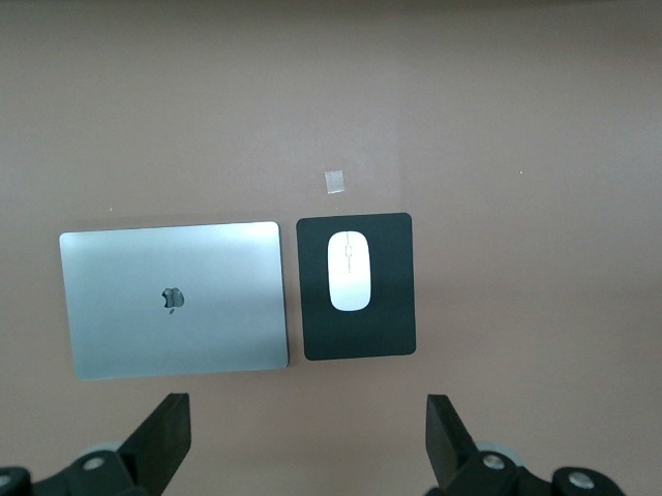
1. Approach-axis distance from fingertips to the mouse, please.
Along the tool axis, the mouse sits beyond the tool tip by 0.412 metres.
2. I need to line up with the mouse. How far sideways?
The left/right gap between the gripper fingers and the mouse measures 0.032 metres right.
